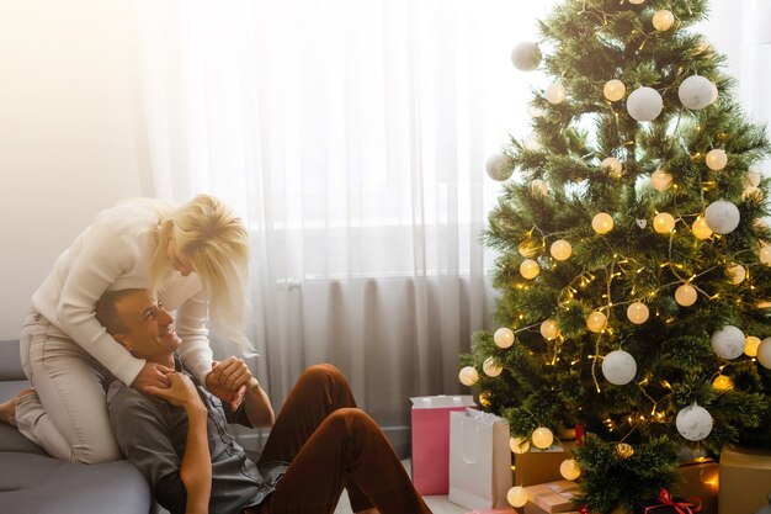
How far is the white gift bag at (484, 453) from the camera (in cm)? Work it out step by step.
Edge pixels: (480, 410), (478, 510)
Actual span ≈ 30.7 cm
Span in the image = √((480 - 478)² + (510 - 410)²) = 100 px
Focal length ≈ 830 px
Distance = focal length × actual span / span in the image = 830 × 30.7 / 100 = 254.8 cm
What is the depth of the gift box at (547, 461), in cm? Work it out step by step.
Edge pixels: (513, 458), (575, 444)
Actual span ≈ 18.9 cm
Span in the image = √((575 - 513)² + (458 - 444)²) = 64 px
Distance = focal length × actual span / span in the image = 830 × 18.9 / 64 = 245.1 cm
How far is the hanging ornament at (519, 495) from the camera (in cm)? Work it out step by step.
Edge pixels: (506, 497), (529, 497)
Actual span ≈ 6.6 cm
Span in the image = 529 - 506 = 23 px
Distance = focal length × actual span / span in the image = 830 × 6.6 / 23 = 238.2 cm
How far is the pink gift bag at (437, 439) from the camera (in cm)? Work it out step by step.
Edge pixels: (442, 394), (442, 495)
Actual span ≈ 32.5 cm
Span in the image = 495 - 394 = 101 px
Distance = focal length × actual span / span in the image = 830 × 32.5 / 101 = 267.1 cm
